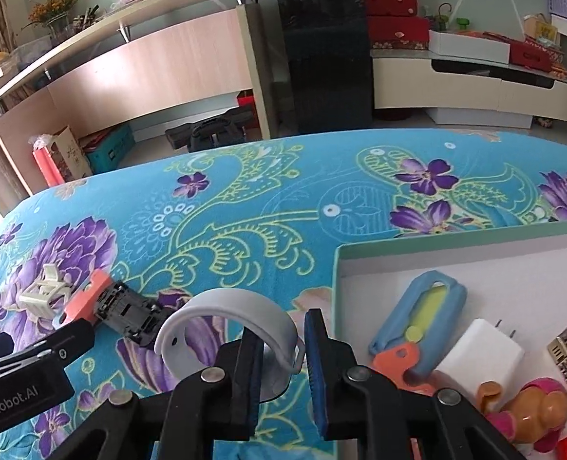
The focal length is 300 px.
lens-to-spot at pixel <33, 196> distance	42.3 centimetres.
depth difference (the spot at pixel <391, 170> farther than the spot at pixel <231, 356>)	19.4 centimetres.
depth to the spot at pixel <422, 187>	25.9 centimetres.
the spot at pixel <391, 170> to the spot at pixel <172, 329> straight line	25.2 centimetres.
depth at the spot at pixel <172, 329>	11.1 centimetres.
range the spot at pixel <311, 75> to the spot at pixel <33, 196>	101.9 centimetres.
